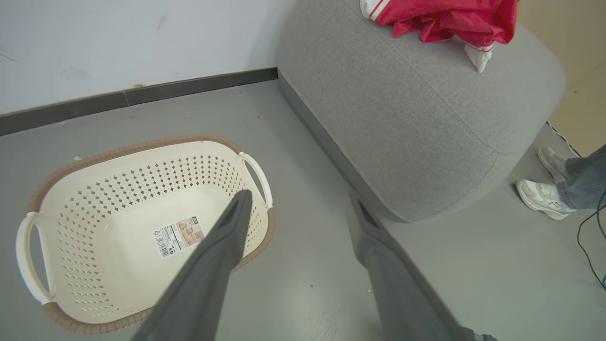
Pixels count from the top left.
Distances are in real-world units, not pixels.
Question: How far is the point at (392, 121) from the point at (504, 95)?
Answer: 0.187 m

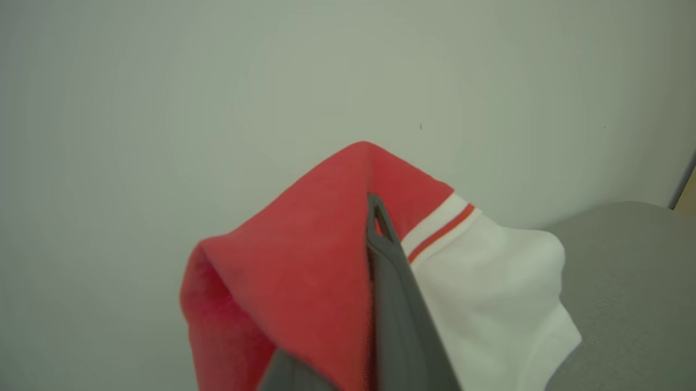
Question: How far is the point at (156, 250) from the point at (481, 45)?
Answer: 0.452 m

